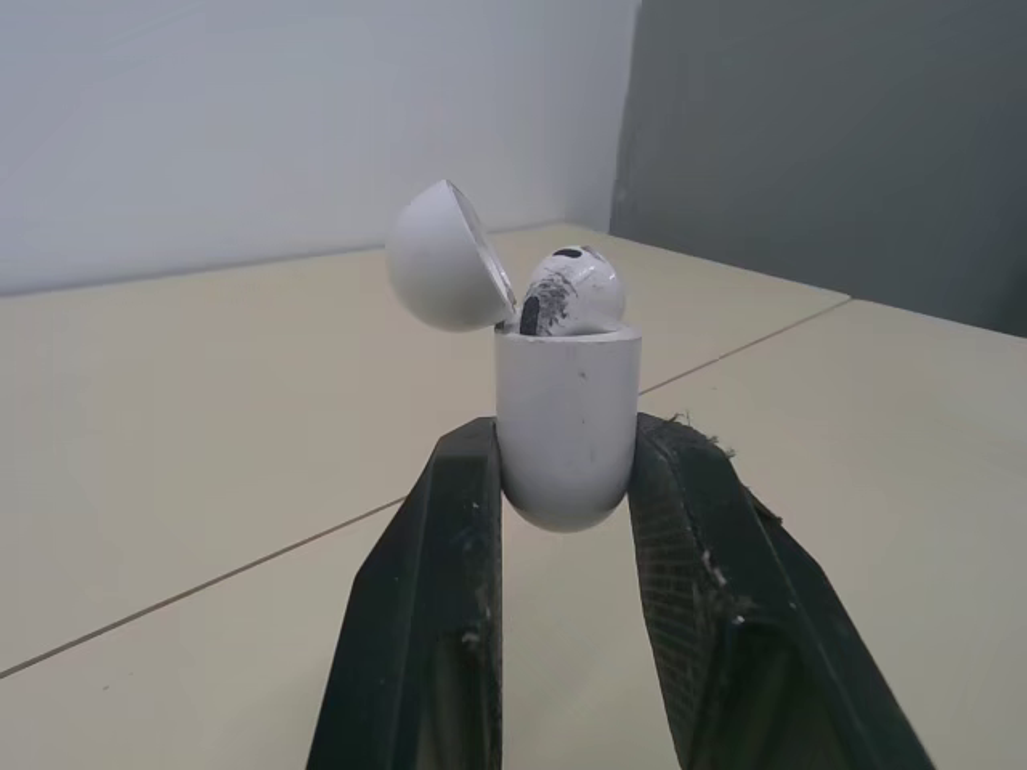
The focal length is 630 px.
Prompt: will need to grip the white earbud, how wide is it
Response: 1.3cm

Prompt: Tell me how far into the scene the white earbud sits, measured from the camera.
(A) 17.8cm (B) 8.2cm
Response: B

